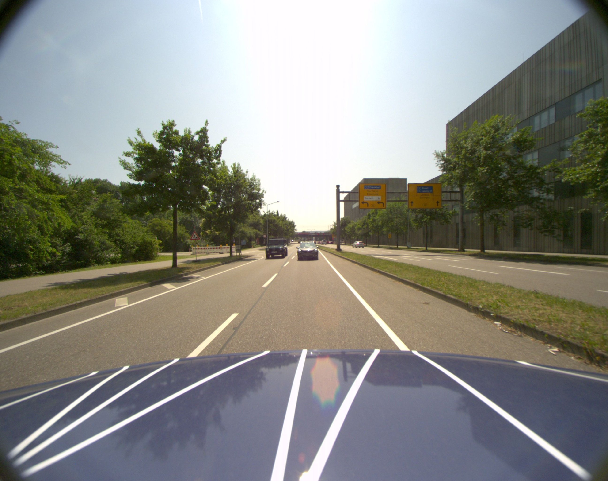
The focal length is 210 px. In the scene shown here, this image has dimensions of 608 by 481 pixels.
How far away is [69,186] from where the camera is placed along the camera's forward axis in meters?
17.7

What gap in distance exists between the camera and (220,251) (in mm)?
35758

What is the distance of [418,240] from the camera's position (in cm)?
4690

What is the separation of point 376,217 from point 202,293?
50.8 meters

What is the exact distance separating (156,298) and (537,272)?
54.6 feet

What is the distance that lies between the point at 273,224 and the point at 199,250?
1994 centimetres

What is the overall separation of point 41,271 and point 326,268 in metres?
17.5

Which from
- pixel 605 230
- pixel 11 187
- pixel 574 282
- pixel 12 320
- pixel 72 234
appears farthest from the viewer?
pixel 605 230

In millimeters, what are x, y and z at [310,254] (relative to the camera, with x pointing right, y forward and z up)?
(387, 16848, -904)

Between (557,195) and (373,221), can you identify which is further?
(373,221)

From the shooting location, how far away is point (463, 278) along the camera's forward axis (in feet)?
27.4

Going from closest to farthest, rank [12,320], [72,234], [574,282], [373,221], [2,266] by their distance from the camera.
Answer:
[12,320]
[574,282]
[2,266]
[72,234]
[373,221]

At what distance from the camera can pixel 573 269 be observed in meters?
12.1

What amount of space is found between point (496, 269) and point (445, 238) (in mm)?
30590

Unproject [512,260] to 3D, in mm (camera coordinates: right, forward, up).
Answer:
(16901, 17381, -1446)

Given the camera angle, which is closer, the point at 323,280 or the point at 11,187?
the point at 323,280

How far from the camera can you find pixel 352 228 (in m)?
72.4

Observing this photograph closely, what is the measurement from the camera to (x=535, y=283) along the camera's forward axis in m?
7.70

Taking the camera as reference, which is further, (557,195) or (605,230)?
(557,195)

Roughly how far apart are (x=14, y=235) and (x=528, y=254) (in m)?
38.9

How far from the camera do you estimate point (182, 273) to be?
1097 cm

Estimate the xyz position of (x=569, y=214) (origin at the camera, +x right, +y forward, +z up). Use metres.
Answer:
(20.71, 16.71, 2.23)

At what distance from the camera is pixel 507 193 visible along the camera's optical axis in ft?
65.2
